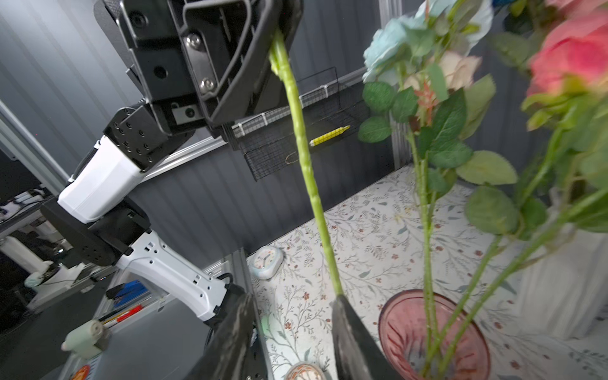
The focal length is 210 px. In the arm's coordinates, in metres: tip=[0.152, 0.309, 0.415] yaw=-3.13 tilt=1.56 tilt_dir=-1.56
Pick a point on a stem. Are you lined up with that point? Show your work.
Stem: pixel (279, 58)
Going straight down, the gripper lands: below the image
Offset right in the image ≈ 0.023 m
Offset up in the image ≈ 0.040 m
Image right, in the arm's axes = (cos(yaw), sin(yaw)) = (cos(-3.13), sin(-3.13)) = (-1.000, -0.012)
Image up, in the arm's axes = (-sin(yaw), cos(yaw)) = (0.012, -1.000)
Move = offset right × image right + offset up × image up = 0.023 × (-1.000, -0.012) + 0.040 × (0.012, -1.000) = (-0.023, -0.040) m
Goal = tip + move = (0.152, 0.309) + (-0.023, -0.040) = (0.129, 0.269) m
Distance to move = √((-0.023)² + (-0.040)²) = 0.046 m
Lined up (within 0.02 m)? 0.046 ≥ 0.02, so no
